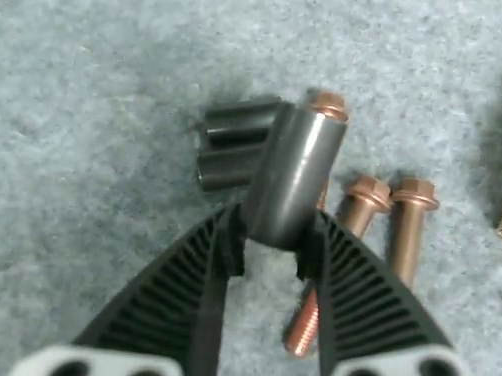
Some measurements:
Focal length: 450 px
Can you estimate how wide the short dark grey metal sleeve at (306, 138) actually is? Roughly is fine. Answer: 18 millimetres
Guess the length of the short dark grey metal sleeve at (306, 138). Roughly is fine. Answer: 37 millimetres
